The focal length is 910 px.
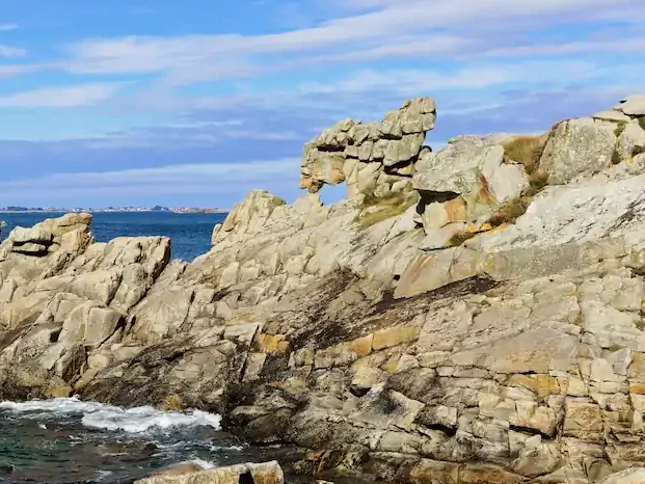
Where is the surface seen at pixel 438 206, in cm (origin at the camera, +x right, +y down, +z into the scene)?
(542, -168, 4396)

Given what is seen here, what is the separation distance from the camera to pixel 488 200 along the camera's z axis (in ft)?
141

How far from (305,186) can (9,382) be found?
23.2 meters

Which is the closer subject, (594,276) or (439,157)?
(594,276)

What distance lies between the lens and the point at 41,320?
47.1 m

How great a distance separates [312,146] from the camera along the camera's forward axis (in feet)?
192

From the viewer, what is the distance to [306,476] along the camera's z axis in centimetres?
3186

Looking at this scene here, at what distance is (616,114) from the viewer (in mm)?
43148

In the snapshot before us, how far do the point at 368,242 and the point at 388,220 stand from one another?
6.82 ft

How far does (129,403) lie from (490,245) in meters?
17.7

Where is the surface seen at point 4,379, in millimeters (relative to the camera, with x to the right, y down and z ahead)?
(-15962, 6935, 44375)

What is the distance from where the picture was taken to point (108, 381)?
43013 mm

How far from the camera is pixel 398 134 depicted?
54.2 m

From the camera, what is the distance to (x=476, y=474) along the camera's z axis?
31.2 metres

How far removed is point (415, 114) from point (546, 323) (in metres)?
21.2

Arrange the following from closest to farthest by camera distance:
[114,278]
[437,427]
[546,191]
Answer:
1. [437,427]
2. [546,191]
3. [114,278]

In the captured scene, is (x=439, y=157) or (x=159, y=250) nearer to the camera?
(x=439, y=157)

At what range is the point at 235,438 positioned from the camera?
3653 centimetres

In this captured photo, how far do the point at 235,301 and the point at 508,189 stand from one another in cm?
1427

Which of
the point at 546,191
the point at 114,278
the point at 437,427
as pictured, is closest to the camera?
the point at 437,427

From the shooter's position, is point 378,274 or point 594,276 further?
point 378,274

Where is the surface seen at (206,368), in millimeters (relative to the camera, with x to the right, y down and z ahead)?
(-5346, 5809, 41546)

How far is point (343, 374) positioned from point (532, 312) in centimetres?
778
